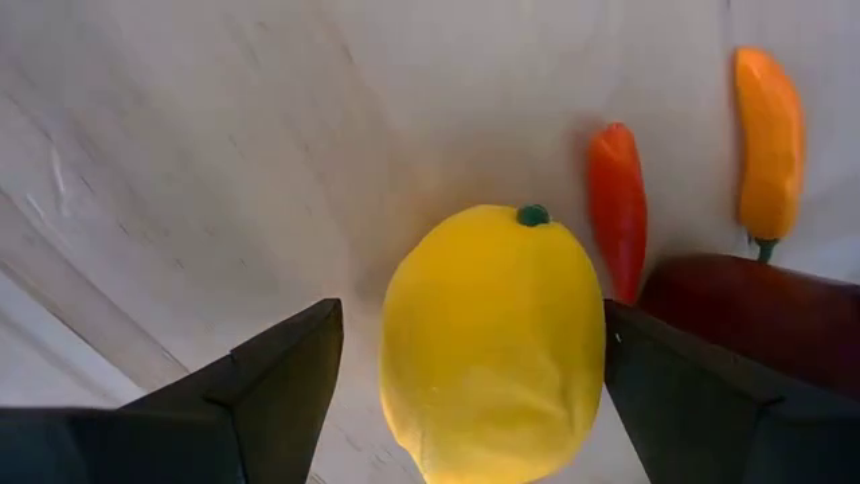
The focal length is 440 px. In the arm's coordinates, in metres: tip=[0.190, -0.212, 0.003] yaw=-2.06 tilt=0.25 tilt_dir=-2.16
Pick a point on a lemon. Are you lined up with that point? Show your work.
Lemon: pixel (491, 342)
Spot straight below the gripper: (472, 321)
Error right in the image ≈ -0.003 m
Error up in the image ≈ 0.008 m, ignoring height (the point only appears below the landing spot because of the viewpoint)
Image right, in the arm's axes = (cos(yaw), sin(yaw)) = (cos(-2.06), sin(-2.06)) = (-0.470, -0.883)
Image up, in the arm's axes = (-sin(yaw), cos(yaw)) = (0.883, -0.470)
Move = error right × image right + error up × image up = -0.003 × (-0.470, -0.883) + 0.008 × (0.883, -0.470) = (0.008, -0.001) m
Goal = tip + move = (0.190, -0.212) + (0.008, -0.001) = (0.198, -0.213) m
Length of the move = √(0.008² + (-0.001)²) = 0.008 m
Lined up (within 0.02 m)? 0.008 < 0.02, so yes
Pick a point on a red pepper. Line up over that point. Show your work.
Red pepper: pixel (617, 209)
Spot straight below the gripper: (472, 321)
Error right in the image ≈ 0.045 m
Error up in the image ≈ 0.023 m
Image right, in the arm's axes = (cos(yaw), sin(yaw)) = (cos(-2.06), sin(-2.06)) = (-0.470, -0.883)
Image up, in the arm's axes = (-sin(yaw), cos(yaw)) = (0.883, -0.470)
Move = error right × image right + error up × image up = 0.045 × (-0.470, -0.883) + 0.023 × (0.883, -0.470) = (-0.001, -0.051) m
Goal = tip + move = (0.190, -0.212) + (-0.001, -0.051) = (0.189, -0.263) m
Length of the move = √((-0.001)² + (-0.051)²) = 0.051 m
Lined up to begin with (within 0.02 m)? 0.051 ≥ 0.02, so no
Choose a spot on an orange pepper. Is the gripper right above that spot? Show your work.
Orange pepper: pixel (767, 141)
Spot straight below the gripper: (472, 321)
Error right in the image ≈ 0.092 m
Error up in the image ≈ 0.040 m
Image right, in the arm's axes = (cos(yaw), sin(yaw)) = (cos(-2.06), sin(-2.06)) = (-0.470, -0.883)
Image up, in the arm's axes = (-sin(yaw), cos(yaw)) = (0.883, -0.470)
Move = error right × image right + error up × image up = 0.092 × (-0.470, -0.883) + 0.040 × (0.883, -0.470) = (-0.008, -0.100) m
Goal = tip + move = (0.190, -0.212) + (-0.008, -0.100) = (0.182, -0.312) m
Length of the move = √((-0.008)² + (-0.100)²) = 0.100 m
Lined up (within 0.02 m)? 0.100 ≥ 0.02, so no
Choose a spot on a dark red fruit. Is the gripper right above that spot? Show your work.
Dark red fruit: pixel (759, 316)
Spot straight below the gripper: (472, 321)
Error right in the image ≈ 0.067 m
Error up in the image ≈ 0.004 m
Image right, in the arm's axes = (cos(yaw), sin(yaw)) = (cos(-2.06), sin(-2.06)) = (-0.470, -0.883)
Image up, in the arm's axes = (-sin(yaw), cos(yaw)) = (0.883, -0.470)
Move = error right × image right + error up × image up = 0.067 × (-0.470, -0.883) + 0.004 × (0.883, -0.470) = (-0.028, -0.061) m
Goal = tip + move = (0.190, -0.212) + (-0.028, -0.061) = (0.162, -0.273) m
Length of the move = √((-0.028)² + (-0.061)²) = 0.067 m
Lined up (within 0.02 m)? 0.067 ≥ 0.02, so no
